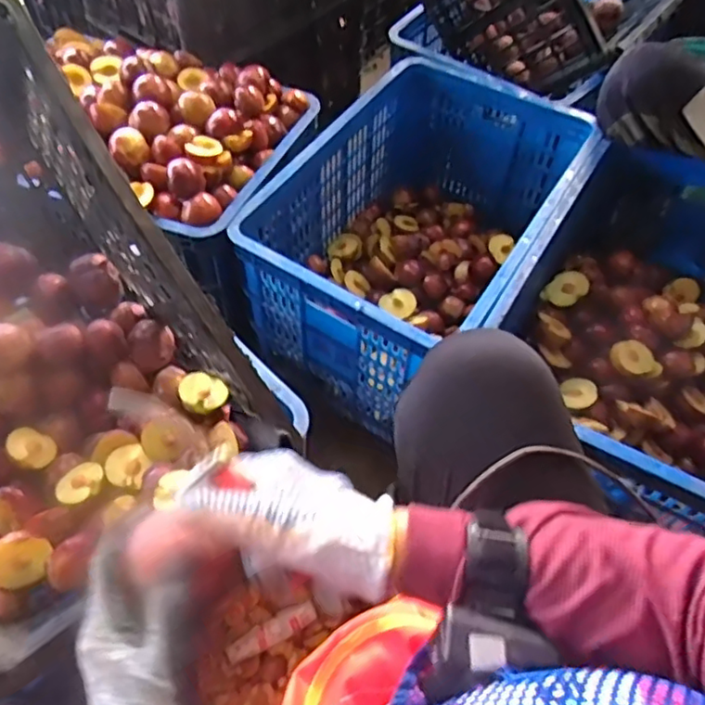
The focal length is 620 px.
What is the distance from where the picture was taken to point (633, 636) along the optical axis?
0.352 metres

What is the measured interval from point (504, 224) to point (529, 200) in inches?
3.30

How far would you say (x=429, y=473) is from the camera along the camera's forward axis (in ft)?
1.867

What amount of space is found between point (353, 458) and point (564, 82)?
31.92 inches

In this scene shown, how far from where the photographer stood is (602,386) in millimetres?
957

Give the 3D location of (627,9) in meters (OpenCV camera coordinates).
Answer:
(0.559, -0.699, 1.273)

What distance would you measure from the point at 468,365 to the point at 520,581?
0.224m

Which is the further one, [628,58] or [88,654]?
[628,58]

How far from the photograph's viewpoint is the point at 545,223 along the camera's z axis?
2.856ft

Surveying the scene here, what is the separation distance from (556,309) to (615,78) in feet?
1.150

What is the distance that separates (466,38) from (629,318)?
0.647 metres

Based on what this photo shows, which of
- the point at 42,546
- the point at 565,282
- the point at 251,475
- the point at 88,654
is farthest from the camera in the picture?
the point at 565,282

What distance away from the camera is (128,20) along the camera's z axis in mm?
1129

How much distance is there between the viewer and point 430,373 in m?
0.568

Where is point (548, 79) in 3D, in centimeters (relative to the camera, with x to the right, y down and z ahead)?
(37.8, -52.8, 120.2)

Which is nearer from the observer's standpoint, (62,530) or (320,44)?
(62,530)

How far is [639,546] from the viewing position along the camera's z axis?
1.204 ft

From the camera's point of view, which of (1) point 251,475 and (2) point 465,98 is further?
(2) point 465,98

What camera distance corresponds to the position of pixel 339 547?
0.373 metres

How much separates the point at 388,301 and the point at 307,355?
0.551ft

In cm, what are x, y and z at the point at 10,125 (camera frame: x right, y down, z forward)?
(-40.3, -26.8, 70.6)

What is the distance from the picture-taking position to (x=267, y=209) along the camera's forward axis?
3.007ft

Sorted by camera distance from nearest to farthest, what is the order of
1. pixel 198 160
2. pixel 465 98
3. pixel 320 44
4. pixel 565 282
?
pixel 198 160, pixel 565 282, pixel 465 98, pixel 320 44
